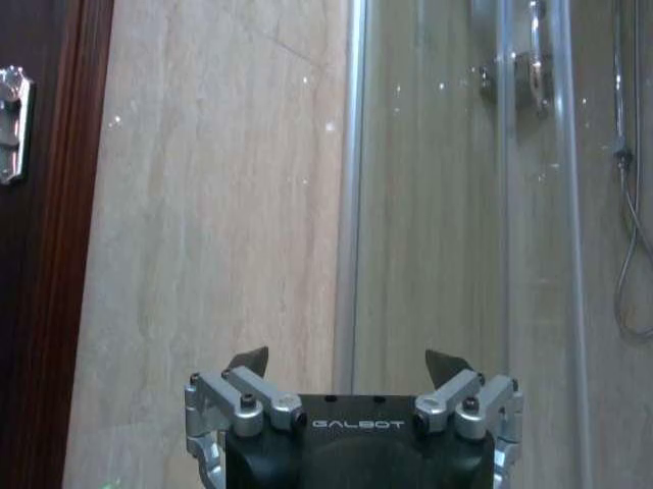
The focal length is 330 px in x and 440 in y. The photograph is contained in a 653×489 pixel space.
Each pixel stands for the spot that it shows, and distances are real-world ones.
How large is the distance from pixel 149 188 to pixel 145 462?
0.327 meters

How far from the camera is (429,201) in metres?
0.636

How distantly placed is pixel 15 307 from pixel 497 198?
0.715 metres

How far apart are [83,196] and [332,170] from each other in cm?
47.1

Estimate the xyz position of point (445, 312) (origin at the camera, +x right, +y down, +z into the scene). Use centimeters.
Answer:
(20.3, 8.4, 57.9)

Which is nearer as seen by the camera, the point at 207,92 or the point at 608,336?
the point at 207,92

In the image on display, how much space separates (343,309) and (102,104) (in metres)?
0.515

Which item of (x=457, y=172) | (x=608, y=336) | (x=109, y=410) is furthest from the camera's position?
(x=608, y=336)

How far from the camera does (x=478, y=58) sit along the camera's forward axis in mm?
585

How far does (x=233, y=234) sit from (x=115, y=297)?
0.662 ft

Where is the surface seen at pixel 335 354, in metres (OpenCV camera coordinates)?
(0.013, 0.175, 0.731)

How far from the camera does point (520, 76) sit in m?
0.508

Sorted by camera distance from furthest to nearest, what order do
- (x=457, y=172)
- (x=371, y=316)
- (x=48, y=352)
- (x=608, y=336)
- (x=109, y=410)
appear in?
1. (x=608, y=336)
2. (x=371, y=316)
3. (x=457, y=172)
4. (x=109, y=410)
5. (x=48, y=352)

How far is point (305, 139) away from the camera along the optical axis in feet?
2.407

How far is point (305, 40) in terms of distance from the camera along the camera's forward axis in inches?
29.62

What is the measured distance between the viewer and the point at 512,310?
488 mm

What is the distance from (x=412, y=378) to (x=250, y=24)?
0.613 metres

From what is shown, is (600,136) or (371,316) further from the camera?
(600,136)

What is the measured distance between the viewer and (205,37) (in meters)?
0.617

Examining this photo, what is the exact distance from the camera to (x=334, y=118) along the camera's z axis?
785 mm

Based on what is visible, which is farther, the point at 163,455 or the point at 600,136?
the point at 600,136

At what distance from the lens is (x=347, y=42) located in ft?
2.704

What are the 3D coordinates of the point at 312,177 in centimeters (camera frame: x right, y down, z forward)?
(-3.6, -11.7, 73.8)
